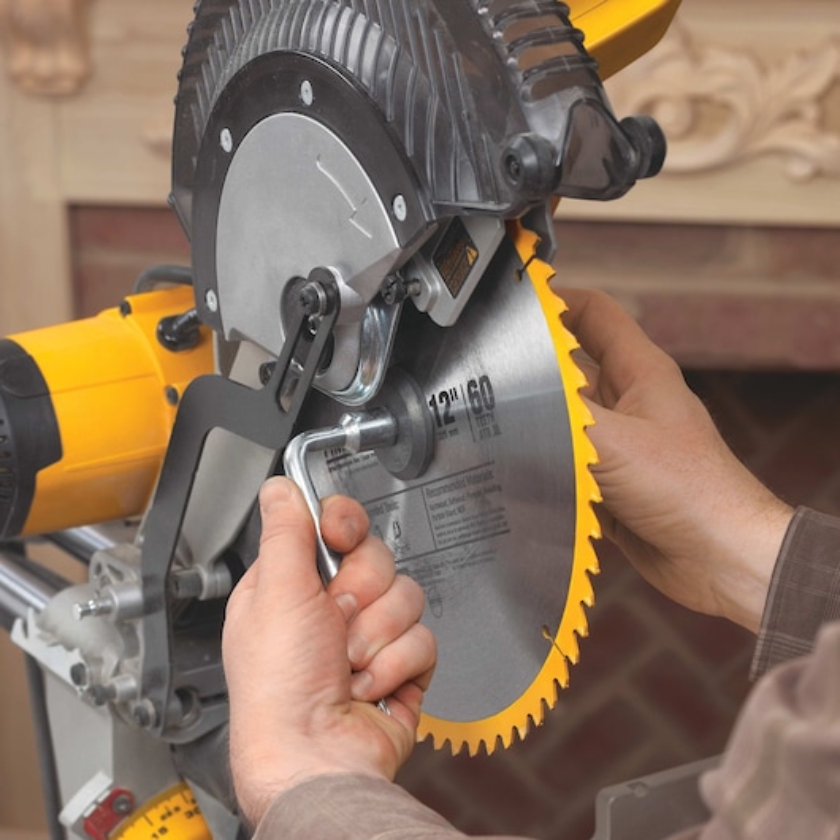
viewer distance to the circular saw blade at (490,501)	122.9 centimeters
